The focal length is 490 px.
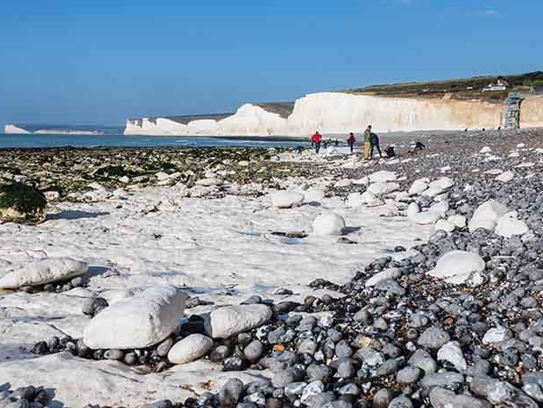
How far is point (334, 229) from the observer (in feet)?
23.7

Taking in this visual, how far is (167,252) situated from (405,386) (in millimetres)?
4369

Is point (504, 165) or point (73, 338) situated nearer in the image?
point (73, 338)

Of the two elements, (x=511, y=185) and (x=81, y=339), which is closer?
(x=81, y=339)

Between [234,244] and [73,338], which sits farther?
[234,244]

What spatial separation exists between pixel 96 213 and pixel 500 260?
729 cm

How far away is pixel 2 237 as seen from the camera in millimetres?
7228

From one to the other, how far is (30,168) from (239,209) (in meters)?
14.8

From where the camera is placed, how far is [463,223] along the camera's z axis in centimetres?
675

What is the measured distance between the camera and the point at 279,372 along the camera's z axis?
3.04m

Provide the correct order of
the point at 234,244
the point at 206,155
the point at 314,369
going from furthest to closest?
the point at 206,155
the point at 234,244
the point at 314,369

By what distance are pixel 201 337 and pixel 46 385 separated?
100cm

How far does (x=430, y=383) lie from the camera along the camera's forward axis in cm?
274

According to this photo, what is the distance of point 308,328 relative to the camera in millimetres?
3652

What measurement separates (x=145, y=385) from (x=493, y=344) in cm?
222

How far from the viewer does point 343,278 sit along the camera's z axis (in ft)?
17.2

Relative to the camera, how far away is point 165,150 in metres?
37.5

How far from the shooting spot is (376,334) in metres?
3.46

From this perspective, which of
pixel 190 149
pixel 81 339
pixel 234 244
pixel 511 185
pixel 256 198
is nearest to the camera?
pixel 81 339

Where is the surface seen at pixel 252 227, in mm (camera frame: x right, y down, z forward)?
(-319, 385, 8078)

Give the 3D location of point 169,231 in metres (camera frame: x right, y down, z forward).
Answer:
(-1.63, 0.43, 7.89)

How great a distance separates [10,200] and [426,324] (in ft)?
23.6

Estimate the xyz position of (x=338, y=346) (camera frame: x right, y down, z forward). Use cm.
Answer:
(45, 95, 327)
